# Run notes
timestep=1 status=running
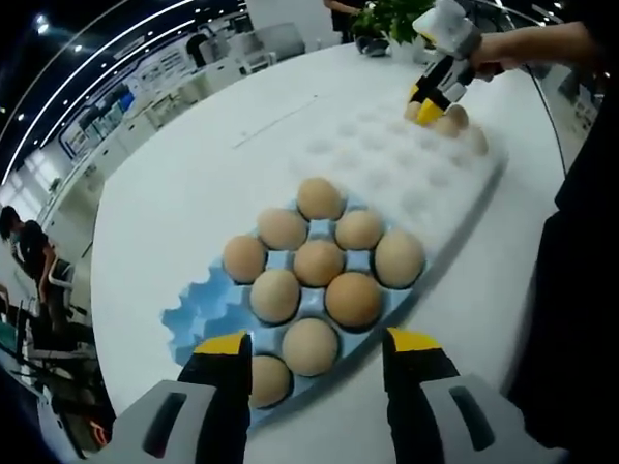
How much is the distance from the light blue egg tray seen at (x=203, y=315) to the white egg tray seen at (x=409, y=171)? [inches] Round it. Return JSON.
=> {"estimate_in": 10}
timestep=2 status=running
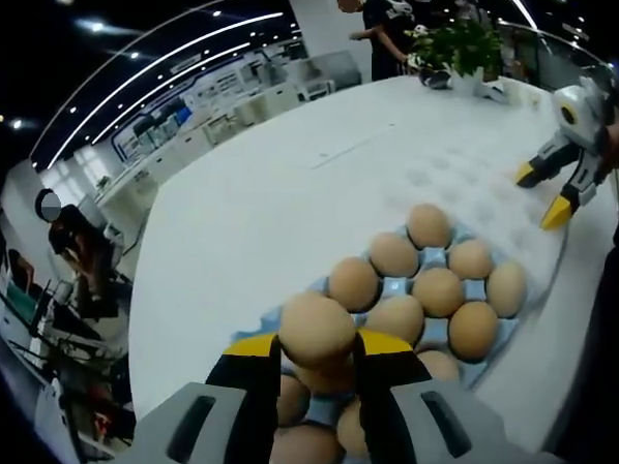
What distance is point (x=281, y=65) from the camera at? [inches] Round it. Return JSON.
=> {"estimate_in": 104}
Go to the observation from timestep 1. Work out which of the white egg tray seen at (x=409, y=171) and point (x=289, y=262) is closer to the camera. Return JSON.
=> {"estimate": "point (x=289, y=262)"}
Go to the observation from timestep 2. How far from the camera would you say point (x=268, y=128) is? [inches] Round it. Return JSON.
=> {"estimate_in": 30}
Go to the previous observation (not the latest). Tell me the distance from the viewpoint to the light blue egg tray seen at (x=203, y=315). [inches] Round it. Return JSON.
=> {"estimate_in": 7}
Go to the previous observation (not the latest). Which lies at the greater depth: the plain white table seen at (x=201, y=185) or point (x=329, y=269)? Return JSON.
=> {"estimate": "plain white table seen at (x=201, y=185)"}
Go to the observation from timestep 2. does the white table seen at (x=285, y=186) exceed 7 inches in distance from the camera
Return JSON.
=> {"estimate": true}
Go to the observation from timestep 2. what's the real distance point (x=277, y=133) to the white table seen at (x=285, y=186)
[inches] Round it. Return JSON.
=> {"estimate_in": 14}
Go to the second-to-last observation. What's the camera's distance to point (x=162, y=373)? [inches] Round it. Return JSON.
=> {"estimate_in": 7}
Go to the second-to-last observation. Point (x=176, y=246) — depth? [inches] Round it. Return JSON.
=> {"estimate_in": 11}
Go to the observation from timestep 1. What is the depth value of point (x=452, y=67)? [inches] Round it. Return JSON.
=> {"estimate_in": 7}
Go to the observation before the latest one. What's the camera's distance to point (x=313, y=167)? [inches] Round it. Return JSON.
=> {"estimate_in": 10}
